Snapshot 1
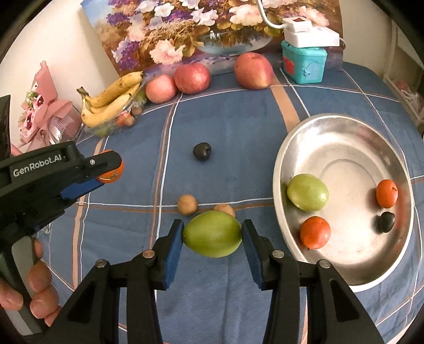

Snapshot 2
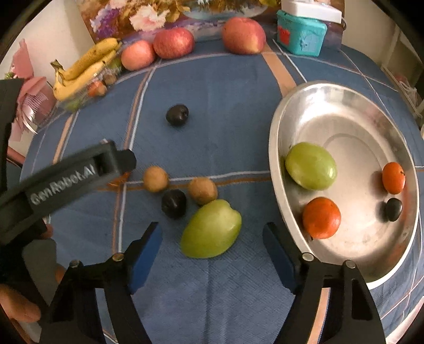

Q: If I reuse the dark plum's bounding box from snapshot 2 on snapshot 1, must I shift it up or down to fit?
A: up
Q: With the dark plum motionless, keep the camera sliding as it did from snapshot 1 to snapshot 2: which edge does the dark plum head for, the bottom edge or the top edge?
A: the bottom edge
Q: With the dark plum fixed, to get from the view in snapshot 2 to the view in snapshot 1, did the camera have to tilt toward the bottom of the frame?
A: yes
